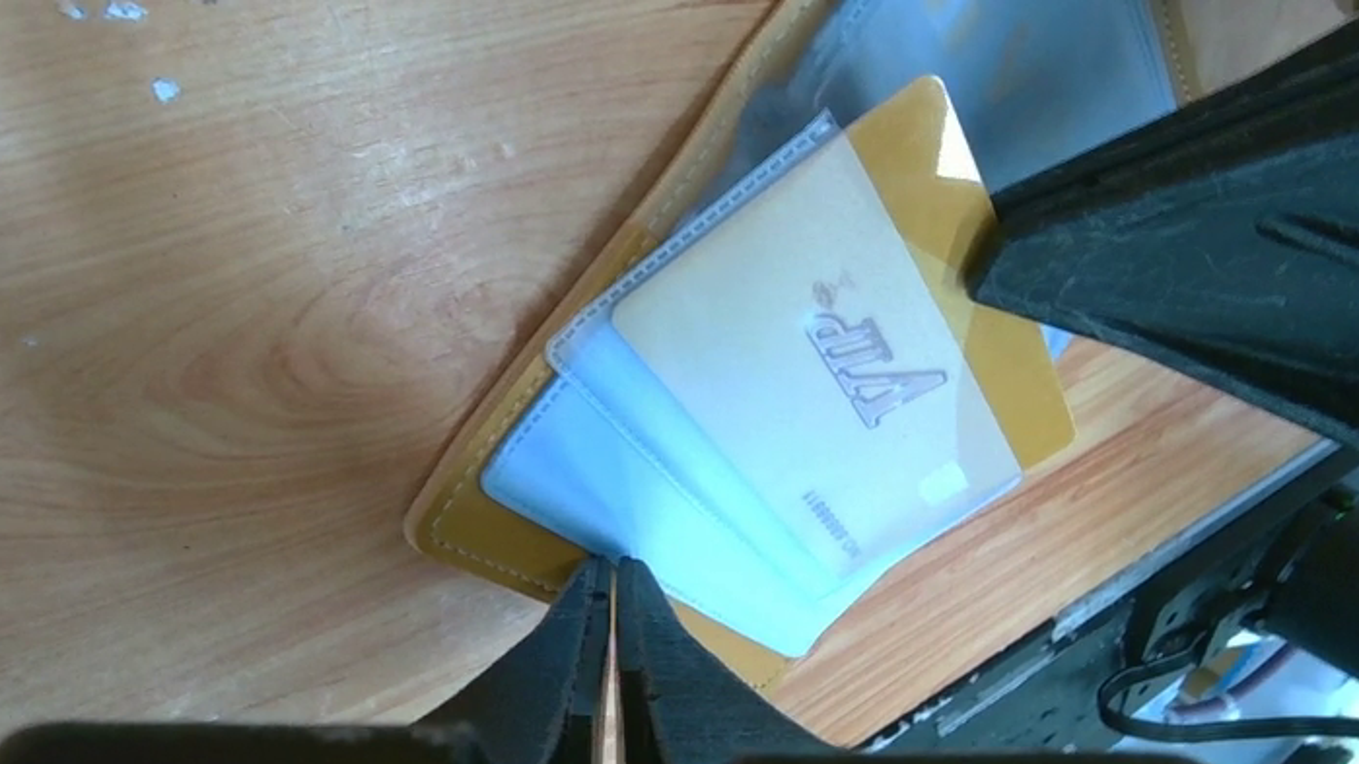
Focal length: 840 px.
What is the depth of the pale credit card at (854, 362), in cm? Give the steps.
True size ≈ 4.0 cm
Opposite edges: (727, 456), (935, 303)
Apparent size = √((935 - 727)² + (456 - 303)²) = 258 px
Distance from the camera = focal length × true size / apparent size = 840 × 4.0 / 258 = 13.0 cm
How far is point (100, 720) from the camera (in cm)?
11.7
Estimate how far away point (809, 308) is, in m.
0.127
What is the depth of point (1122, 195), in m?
0.113
